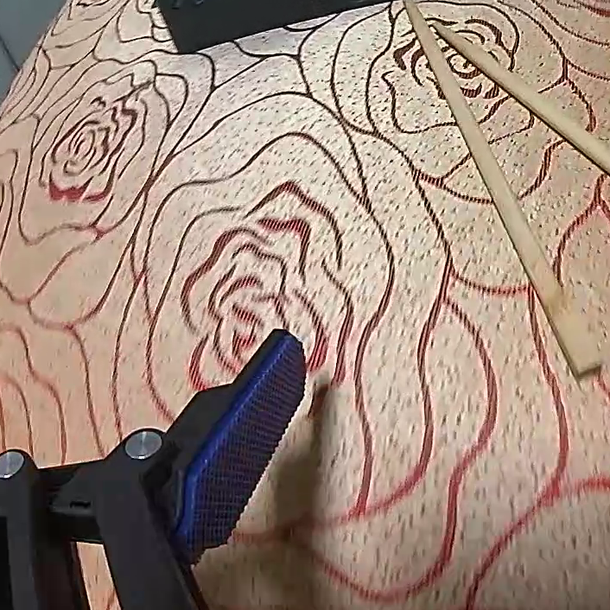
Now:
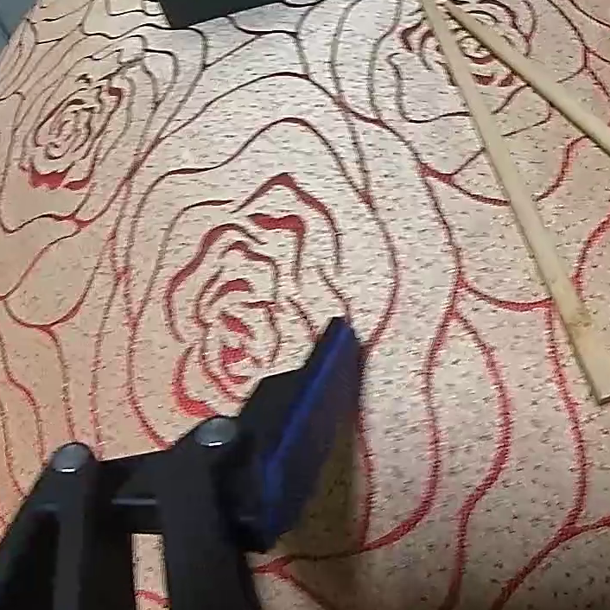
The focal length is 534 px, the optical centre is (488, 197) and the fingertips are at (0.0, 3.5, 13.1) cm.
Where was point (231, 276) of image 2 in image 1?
[241, 274]
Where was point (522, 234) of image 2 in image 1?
[505, 229]
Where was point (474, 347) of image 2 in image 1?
[462, 328]
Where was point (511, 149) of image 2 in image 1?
[496, 154]
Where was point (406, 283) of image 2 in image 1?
[400, 275]
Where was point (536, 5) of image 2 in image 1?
[520, 23]
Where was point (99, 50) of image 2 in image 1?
[112, 74]
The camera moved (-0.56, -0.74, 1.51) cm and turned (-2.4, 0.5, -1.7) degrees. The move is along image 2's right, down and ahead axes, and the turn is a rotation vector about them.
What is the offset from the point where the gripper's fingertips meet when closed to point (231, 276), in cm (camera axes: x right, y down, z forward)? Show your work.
Same point in image 1: (241, 274)
Lens distortion: significant, but it mostly cancels in the depth
Without the rotation = (241, 274) rotated by (2.4, -0.5, 1.7) degrees = (235, 244)
Parallax in y = 244 - 276 = -32 px
Pixels from centre = 244 - 197 = 47 px
Depth = (focal length * move down - pixels from centre * move ahead) / parallax = (534 * (-0.74) - 47 * 1.51) / (-32) = (-395.16 - 70.97) / (-32) = -466.13 / (-32) = 14.6 cm
Right of the camera ~ -7.7 cm
Down from the camera ~ 2.4 cm
From the fingertips = (right, down, depth) - fingertips = (-7.7, 2.4, 14.6) - (0.0, 3.5, 13.1) = (-7.7, -1.1, 1.5) cm
Between the fingers? no
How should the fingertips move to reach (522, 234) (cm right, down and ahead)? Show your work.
Same point in image 1: (505, 229)
Lens distortion: small
Without the rotation = (505, 229) rotated by (2.4, -0.5, 1.7) degrees = (500, 207)
Parallax in y = 207 - 234 = -27 px
Pixels from centre = 207 - 197 = 10 px
Depth = (focal length * move down - pixels from centre * move ahead) / parallax = (534 * (-0.74) - 10 * 1.51) / (-27) = (-395.16 - 15.1) / (-27) = -410.26 / (-27) = 15.2 cm
Right of the camera = (x - centre x) * depth / focal length = (522 - 488) * 15.2 / 534 = 1.0 cm
Down from the camera = (y - centre y) * depth / focal length = (234 - 197) * 15.2 / 534 = 1.1 cm
From the fingertips = (right, down, depth) - fingertips = (1.0, 1.1, 15.2) - (0.0, 3.5, 13.1) = (1.0, -2.4, 2.1) cm
Between the fingers? no
